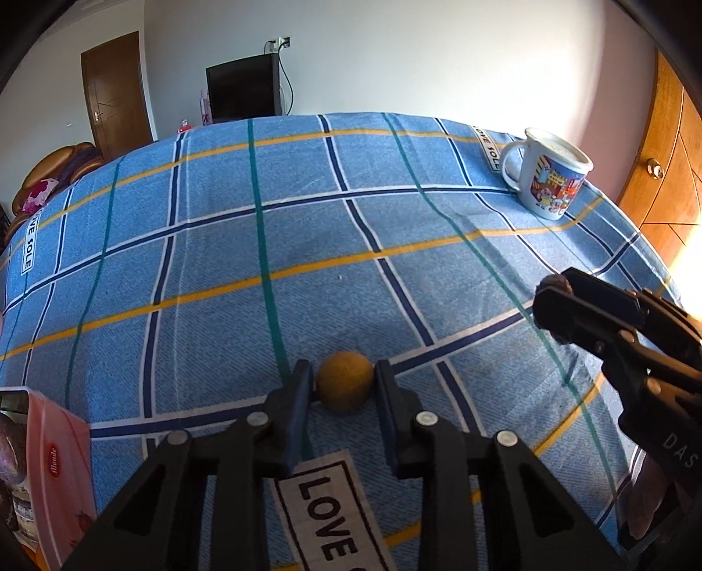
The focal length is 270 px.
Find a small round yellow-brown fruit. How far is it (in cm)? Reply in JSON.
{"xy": [345, 380], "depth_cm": 10.5}
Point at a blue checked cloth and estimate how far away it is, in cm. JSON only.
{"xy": [307, 220], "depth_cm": 20.4}
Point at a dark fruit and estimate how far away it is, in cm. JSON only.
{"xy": [556, 281], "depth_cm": 9.9}
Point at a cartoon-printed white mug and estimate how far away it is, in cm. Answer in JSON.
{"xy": [551, 174], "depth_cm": 21.2}
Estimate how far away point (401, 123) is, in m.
0.263
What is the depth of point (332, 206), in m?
0.217
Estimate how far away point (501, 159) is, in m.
0.257
